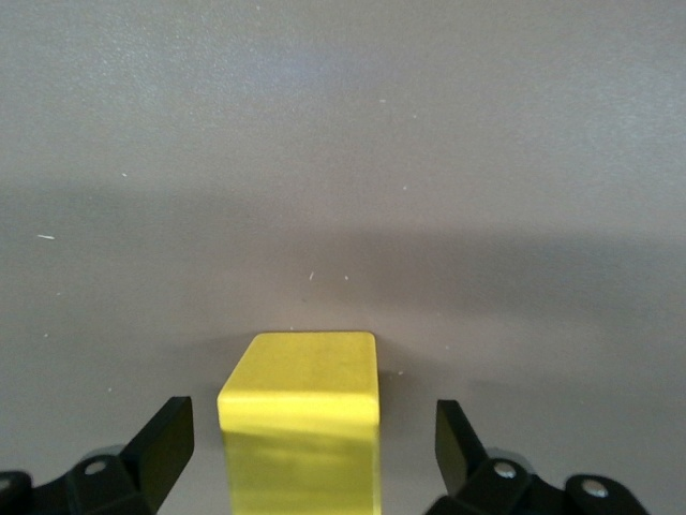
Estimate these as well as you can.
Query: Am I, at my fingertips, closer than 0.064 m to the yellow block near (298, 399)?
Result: Yes.
